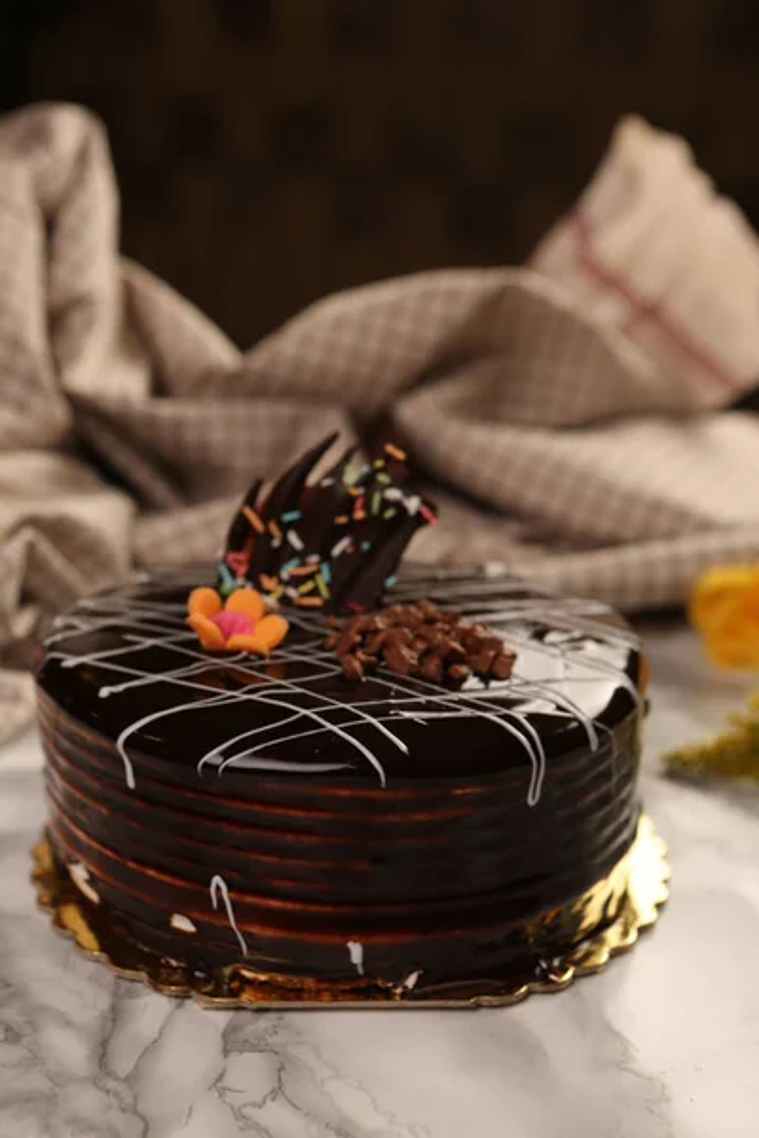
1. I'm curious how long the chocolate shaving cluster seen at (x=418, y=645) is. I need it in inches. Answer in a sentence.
The maximum extent of the chocolate shaving cluster seen at (x=418, y=645) is roughly 2.5 inches.
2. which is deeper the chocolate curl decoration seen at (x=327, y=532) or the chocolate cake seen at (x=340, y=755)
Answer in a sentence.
Of the chocolate curl decoration seen at (x=327, y=532) and the chocolate cake seen at (x=340, y=755), the one farther from the camera is the chocolate curl decoration.
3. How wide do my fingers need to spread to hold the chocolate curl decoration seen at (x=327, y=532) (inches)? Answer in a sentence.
From the image, the width of the chocolate curl decoration seen at (x=327, y=532) is estimated at 3.2 inches.
